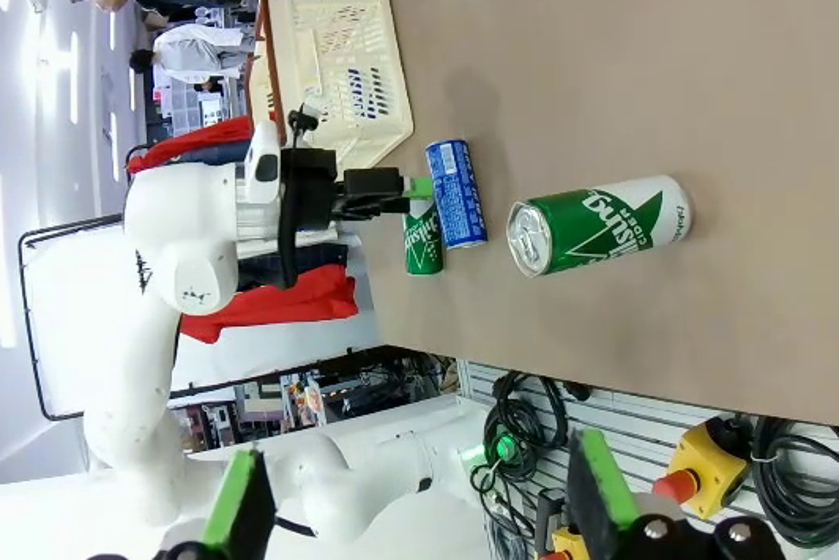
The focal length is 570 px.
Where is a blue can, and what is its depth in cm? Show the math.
Location: (458, 202)
Endpoints: (444, 141), (467, 247)
Apparent span = √((467 - 444)² + (247 - 141)²) = 108 px
Physical span ≈ 13.3 cm
Depth = focal length × physical span / apparent span = 570 × 13.3 / 108 = 70.2 cm
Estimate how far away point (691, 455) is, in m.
0.536
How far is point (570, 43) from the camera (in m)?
0.481
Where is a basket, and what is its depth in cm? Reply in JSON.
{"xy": [335, 52], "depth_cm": 80.6}
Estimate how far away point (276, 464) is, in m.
0.910
